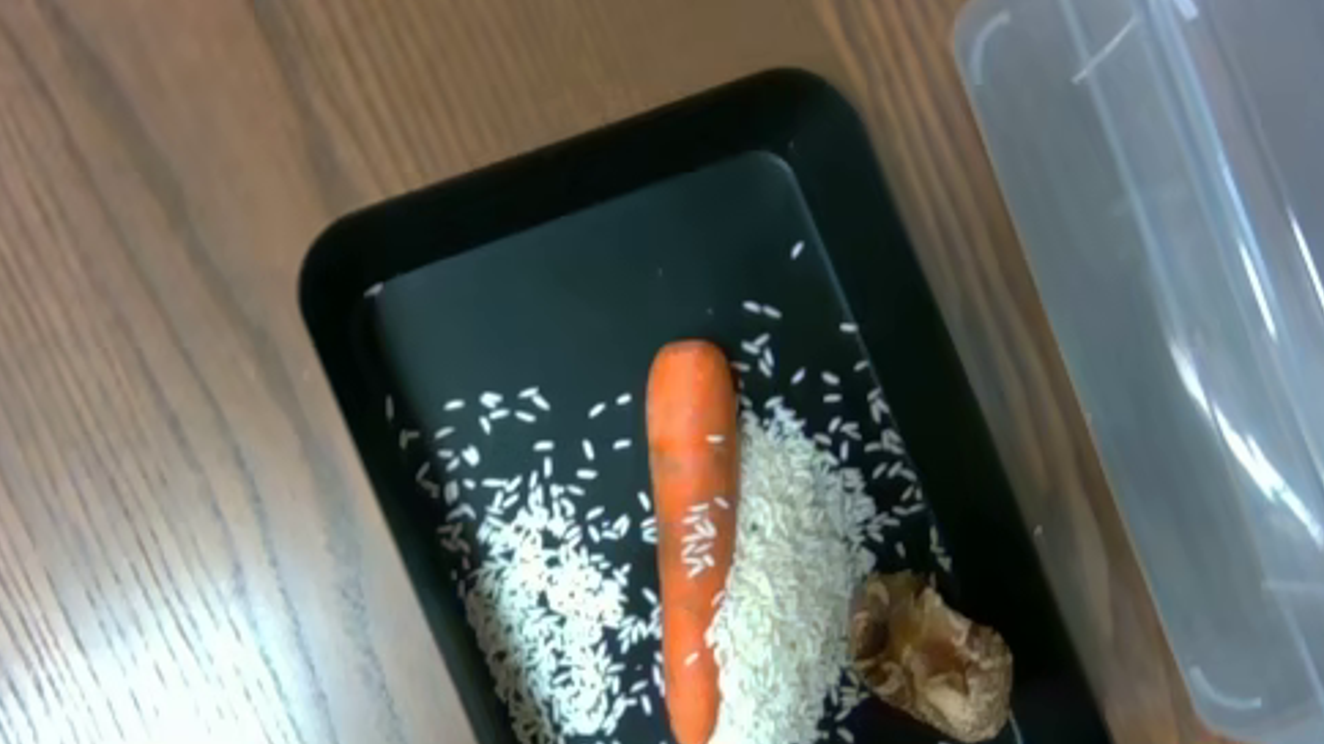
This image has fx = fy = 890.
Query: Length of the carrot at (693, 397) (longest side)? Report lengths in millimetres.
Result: About 131 mm.
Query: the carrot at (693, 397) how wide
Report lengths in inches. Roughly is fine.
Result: About 1 in.
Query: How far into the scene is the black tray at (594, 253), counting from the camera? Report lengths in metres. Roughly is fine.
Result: About 0.31 m.
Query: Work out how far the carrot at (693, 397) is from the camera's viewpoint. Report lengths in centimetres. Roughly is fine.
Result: About 29 cm.
